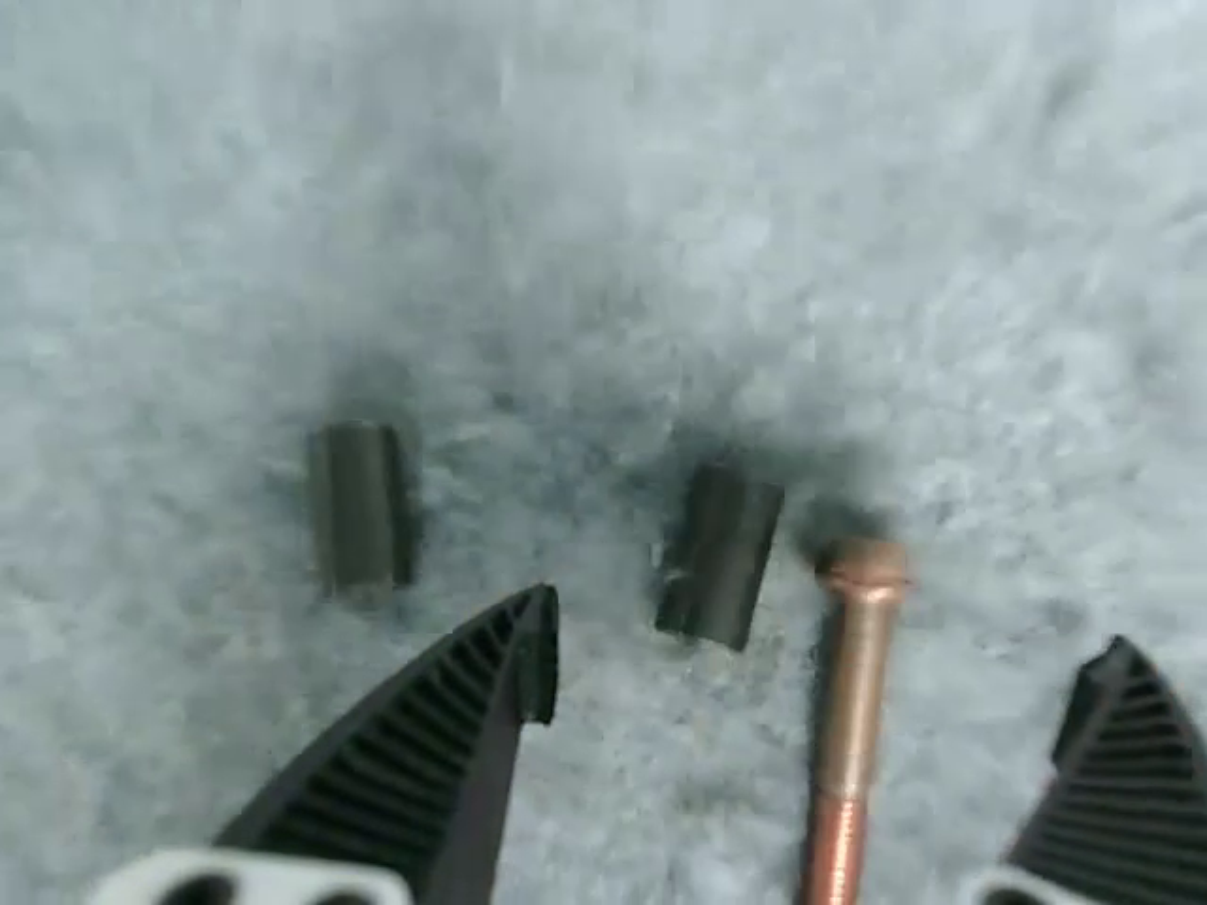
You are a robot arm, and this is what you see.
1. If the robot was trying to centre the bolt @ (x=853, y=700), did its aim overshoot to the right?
no
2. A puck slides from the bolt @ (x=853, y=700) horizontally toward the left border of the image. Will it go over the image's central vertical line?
yes
